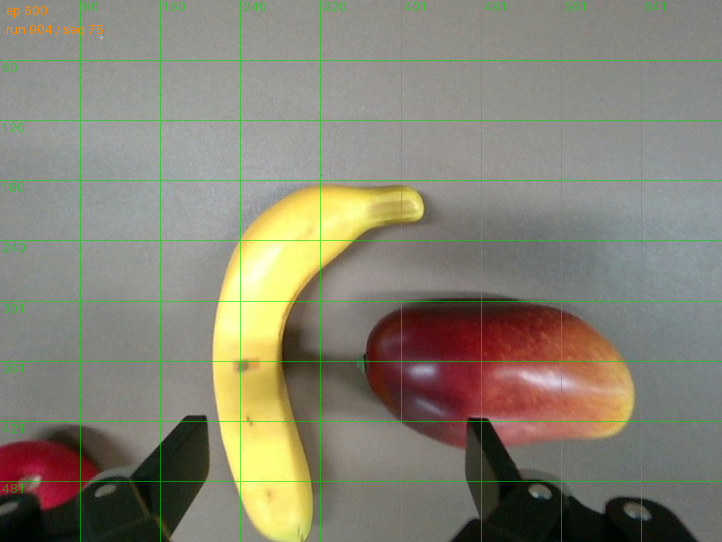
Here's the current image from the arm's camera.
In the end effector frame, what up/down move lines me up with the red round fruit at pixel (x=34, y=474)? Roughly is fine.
down by 0.04 m
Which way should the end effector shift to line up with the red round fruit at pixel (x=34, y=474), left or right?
left
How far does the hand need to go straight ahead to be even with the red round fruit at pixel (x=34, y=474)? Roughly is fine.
approx. 0.04 m
